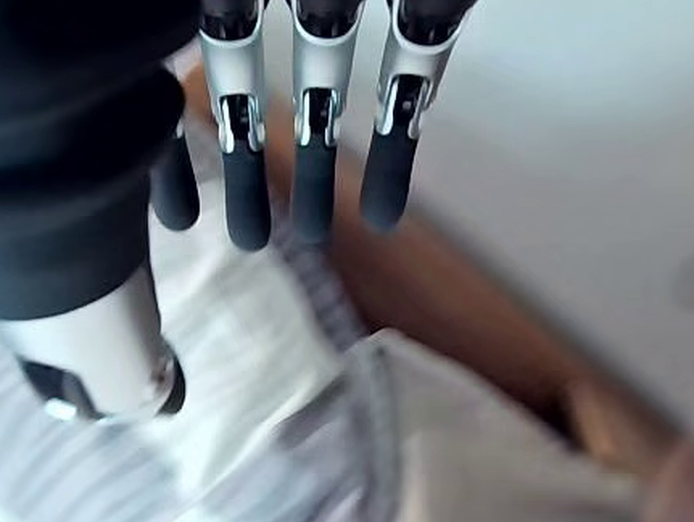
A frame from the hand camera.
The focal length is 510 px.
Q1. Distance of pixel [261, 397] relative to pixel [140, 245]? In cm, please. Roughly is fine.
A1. ~24 cm

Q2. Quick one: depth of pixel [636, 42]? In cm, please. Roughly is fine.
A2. The camera is 40 cm from pixel [636, 42].

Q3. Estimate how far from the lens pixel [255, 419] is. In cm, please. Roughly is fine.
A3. 30 cm.

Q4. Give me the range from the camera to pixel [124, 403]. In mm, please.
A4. The depth is 117 mm.

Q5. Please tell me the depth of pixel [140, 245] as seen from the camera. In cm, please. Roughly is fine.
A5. It's 8 cm away.

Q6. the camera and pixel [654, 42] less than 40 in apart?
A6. yes

